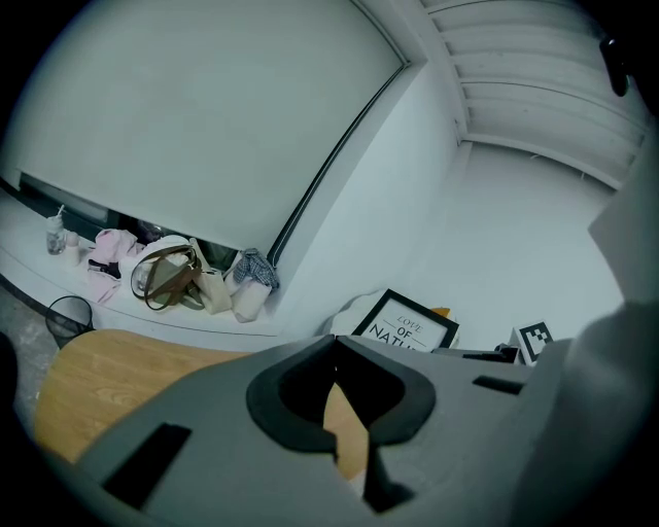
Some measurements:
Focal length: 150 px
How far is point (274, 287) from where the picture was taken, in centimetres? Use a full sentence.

Measured from the camera, point (274, 287) is 77.7 cm away.

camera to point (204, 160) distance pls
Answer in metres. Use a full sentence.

The estimated depth of point (204, 160) from the camera is 0.496 m.

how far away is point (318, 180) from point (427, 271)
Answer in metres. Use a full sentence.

In the real scene, point (427, 271) and point (318, 180) are separated by 1.145 m, point to point.

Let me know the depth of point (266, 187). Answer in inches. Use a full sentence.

Looking through the camera, point (266, 187) is about 28.8 in away.

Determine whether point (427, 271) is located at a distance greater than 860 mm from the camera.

yes

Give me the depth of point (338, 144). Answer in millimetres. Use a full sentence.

Point (338, 144) has a depth from the camera of 807 mm.

